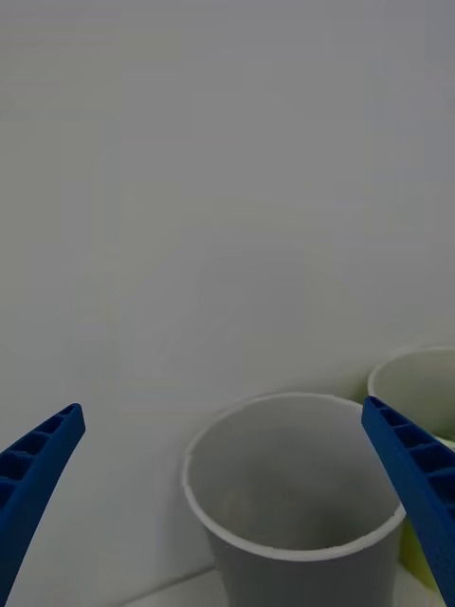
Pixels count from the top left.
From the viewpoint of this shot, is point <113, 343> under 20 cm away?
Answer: no
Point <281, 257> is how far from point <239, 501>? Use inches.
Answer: about 10.9 in
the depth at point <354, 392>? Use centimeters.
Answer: about 47.5 cm
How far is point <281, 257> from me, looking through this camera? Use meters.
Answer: about 0.398 m
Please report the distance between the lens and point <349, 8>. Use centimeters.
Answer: about 35.9 cm
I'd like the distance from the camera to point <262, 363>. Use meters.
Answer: about 0.424 m
